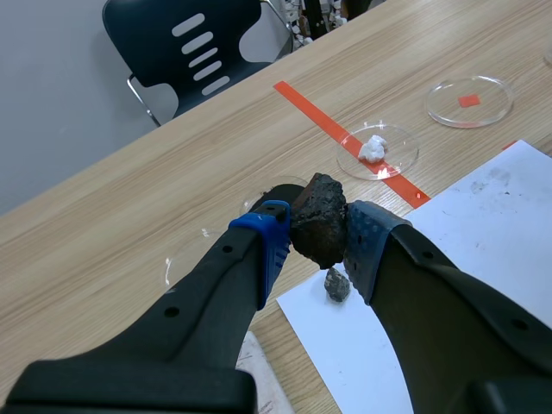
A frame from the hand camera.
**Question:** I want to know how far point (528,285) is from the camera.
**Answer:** 0.26 metres

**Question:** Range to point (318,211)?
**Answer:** 0.13 metres

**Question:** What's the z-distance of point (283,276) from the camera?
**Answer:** 0.33 metres

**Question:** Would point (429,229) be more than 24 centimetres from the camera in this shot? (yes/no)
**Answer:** yes

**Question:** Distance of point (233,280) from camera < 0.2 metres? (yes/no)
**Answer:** yes

